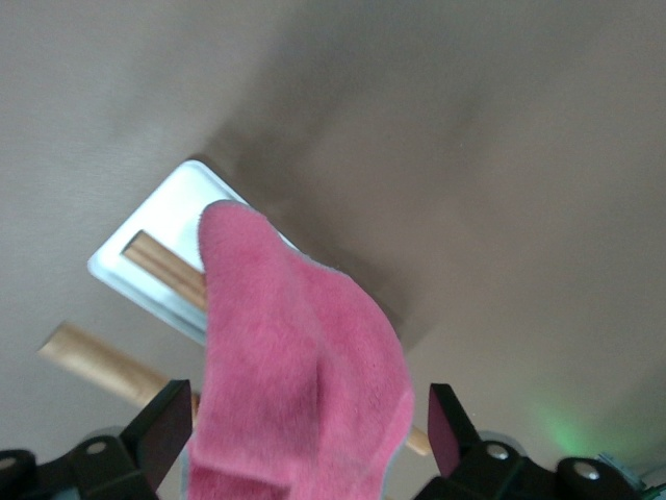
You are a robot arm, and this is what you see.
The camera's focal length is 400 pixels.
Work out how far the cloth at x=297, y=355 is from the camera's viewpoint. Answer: Approx. 0.200 m.
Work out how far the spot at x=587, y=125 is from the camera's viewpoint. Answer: Approx. 0.318 m.
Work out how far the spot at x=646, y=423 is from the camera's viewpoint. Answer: Approx. 0.528 m.
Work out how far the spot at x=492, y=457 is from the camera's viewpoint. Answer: Approx. 0.102 m.
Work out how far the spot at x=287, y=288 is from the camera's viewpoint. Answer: Approx. 0.217 m.
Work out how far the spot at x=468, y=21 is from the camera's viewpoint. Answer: Approx. 0.264 m.
